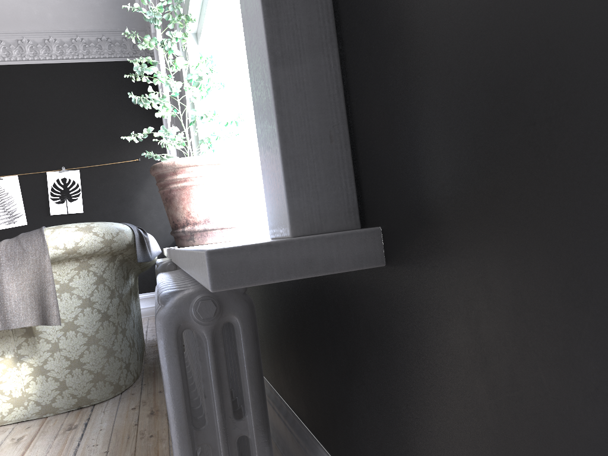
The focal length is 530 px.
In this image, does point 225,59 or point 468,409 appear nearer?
point 468,409

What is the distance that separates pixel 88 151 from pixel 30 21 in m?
1.69

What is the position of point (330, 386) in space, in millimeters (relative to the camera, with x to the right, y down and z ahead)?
(65, 364, 1298)

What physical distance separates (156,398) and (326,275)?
244 centimetres

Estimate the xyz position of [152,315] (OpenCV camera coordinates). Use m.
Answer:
(-2.08, 1.06, 7.21)

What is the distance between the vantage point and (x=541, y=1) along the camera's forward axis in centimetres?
49

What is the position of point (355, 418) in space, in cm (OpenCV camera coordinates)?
(11, 39, 114)

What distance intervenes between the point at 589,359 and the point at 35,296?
10.0 ft

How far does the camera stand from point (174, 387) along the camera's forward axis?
4.16 feet

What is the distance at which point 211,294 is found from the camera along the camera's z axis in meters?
1.29

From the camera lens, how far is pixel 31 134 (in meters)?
6.88

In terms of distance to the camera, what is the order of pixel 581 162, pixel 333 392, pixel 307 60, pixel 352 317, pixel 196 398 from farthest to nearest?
pixel 196 398 → pixel 333 392 → pixel 352 317 → pixel 307 60 → pixel 581 162

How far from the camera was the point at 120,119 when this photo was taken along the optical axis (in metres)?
7.18

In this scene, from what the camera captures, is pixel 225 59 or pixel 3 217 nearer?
pixel 225 59

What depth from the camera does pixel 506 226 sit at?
57 cm

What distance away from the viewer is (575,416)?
512 millimetres

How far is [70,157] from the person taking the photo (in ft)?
23.0

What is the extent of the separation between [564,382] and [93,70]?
25.1ft

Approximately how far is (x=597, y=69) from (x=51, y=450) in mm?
2867

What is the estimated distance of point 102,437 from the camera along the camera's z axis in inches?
105

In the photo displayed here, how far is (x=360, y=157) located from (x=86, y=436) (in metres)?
2.47

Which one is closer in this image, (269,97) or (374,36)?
(374,36)

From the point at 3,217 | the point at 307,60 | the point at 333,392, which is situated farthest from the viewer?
the point at 3,217
